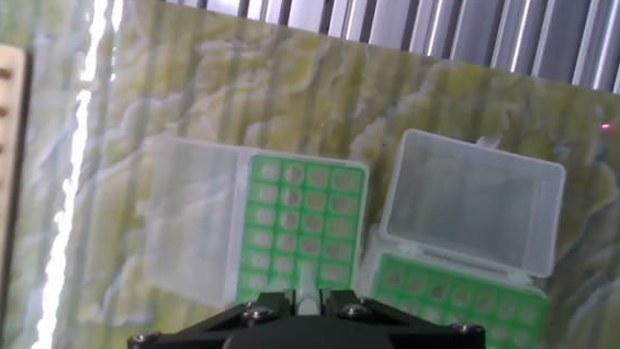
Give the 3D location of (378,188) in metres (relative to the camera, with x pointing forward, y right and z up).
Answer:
(0.486, 0.067, -0.013)

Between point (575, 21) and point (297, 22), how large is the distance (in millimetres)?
261

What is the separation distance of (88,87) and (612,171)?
20.20 inches

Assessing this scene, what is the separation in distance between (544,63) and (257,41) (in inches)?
10.80

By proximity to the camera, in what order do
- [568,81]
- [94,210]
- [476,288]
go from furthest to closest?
[94,210], [568,81], [476,288]

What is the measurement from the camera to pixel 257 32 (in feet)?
1.552

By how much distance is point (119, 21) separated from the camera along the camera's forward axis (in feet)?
1.571

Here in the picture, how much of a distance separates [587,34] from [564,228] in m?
0.186

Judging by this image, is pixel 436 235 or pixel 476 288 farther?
pixel 436 235

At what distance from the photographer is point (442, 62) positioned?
1.536 feet

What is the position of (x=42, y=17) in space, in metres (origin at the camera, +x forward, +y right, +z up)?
(0.482, -0.259, 0.153)

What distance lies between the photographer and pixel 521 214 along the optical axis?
1.561 ft

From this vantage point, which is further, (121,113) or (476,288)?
(121,113)

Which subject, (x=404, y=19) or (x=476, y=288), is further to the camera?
(x=404, y=19)

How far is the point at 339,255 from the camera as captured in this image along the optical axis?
35.8cm

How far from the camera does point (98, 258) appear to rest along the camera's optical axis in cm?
51.0

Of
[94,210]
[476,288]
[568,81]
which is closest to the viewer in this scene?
[476,288]

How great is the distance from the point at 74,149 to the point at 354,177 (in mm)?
304

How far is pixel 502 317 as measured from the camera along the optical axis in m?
0.359

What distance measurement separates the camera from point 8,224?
0.508 m

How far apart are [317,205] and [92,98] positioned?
0.901 feet

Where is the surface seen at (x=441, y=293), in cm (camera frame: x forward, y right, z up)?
(35.9, 9.5, -8.6)

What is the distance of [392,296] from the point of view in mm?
361
